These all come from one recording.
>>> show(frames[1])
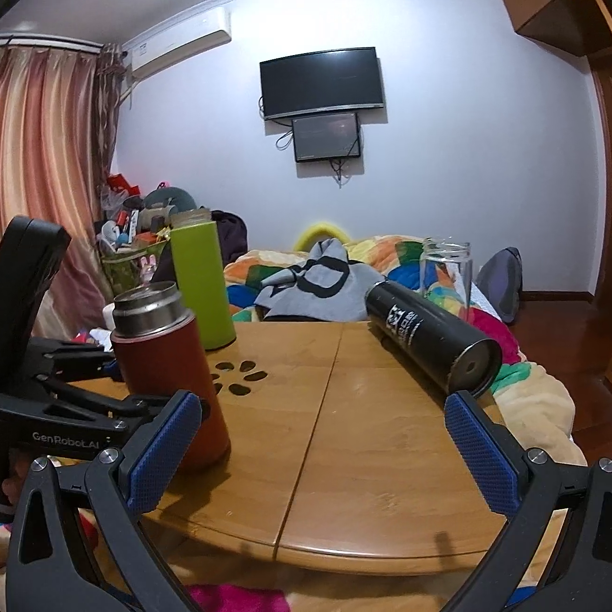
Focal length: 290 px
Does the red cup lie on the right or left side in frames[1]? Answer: left
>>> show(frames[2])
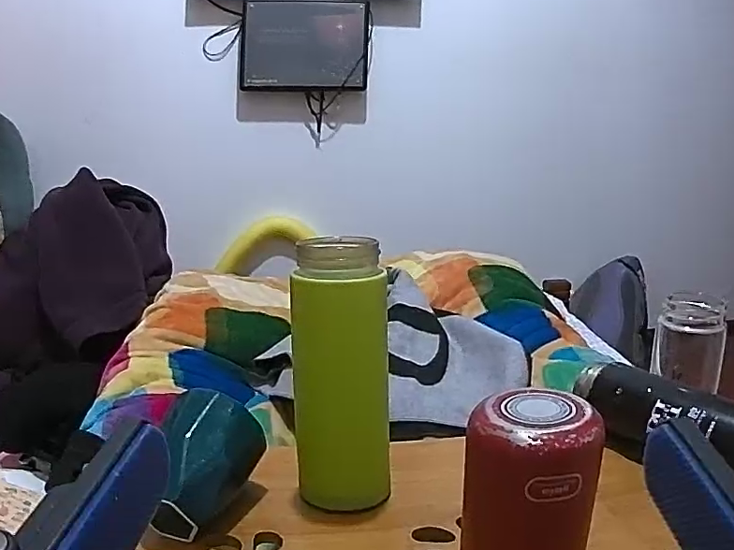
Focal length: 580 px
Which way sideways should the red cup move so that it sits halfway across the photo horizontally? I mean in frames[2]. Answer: left
